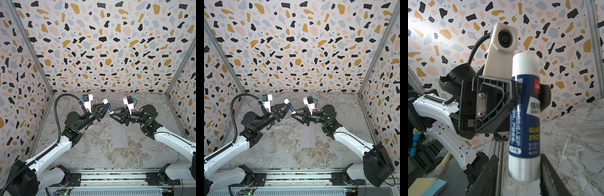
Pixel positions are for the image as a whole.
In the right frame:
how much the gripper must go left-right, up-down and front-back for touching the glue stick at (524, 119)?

right: 0.6 cm, up: 3.8 cm and forward: 0.3 cm

